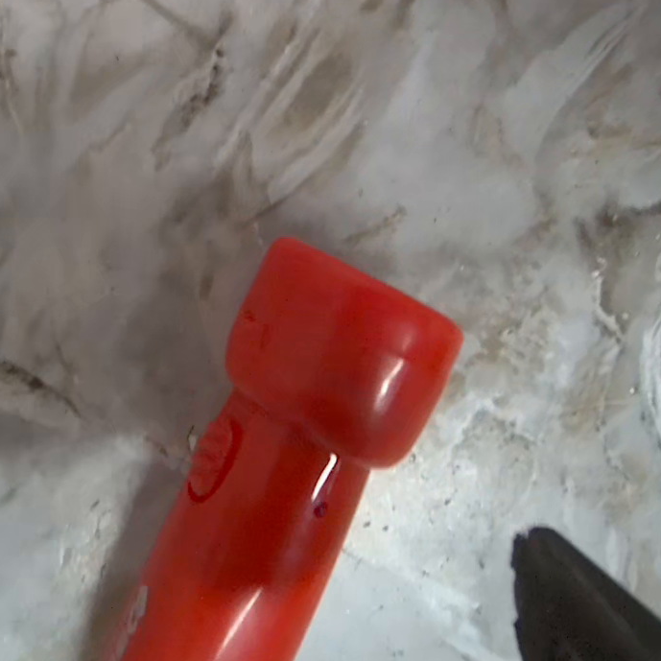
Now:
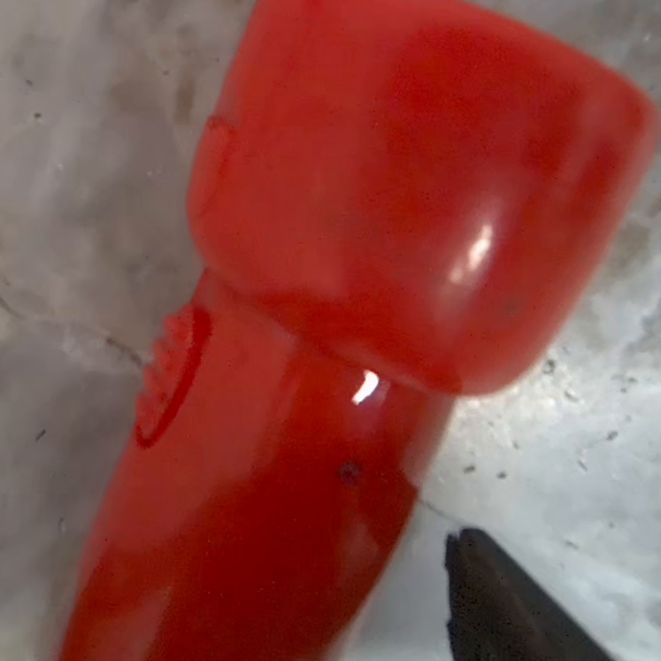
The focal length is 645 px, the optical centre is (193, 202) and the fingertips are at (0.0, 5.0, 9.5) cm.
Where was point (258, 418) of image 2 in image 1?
[271, 482]
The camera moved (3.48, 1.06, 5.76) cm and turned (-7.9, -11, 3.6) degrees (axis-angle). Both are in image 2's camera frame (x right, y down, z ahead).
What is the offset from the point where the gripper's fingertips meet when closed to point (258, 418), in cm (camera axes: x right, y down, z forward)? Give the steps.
In image 1: (271, 482)
Lens distortion: small
Without the rotation = (271, 482) rotated by (7.9, 11, -3.6) degrees = (409, 382)
Shift in x = 409 - 258 = 151 px
Pixels from centre = 409 - 193 = 216 px
Depth = (focal length × move right - pixels from centre × move ahead) / shift = (645 × 3.48 - 216 × 5.76) / 151 = (2244.6 - 1244.16) / 151 = 1000.44 / 151 = 6.6 cm
Right of the camera = (x - centre x) × depth / focal length = (258 - 193) × 6.6 / 645 = 0.7 cm
Down from the camera = (y - centre y) × depth / focal length = (418 - 202) × 6.6 / 645 = 2.2 cm
Offset = (right, down, depth) - fingertips = (0.7, 2.2, 6.6) - (0.0, 5.0, 9.5) = (0.7, -2.8, -2.9) cm
Is that point where the fingertips would close? no
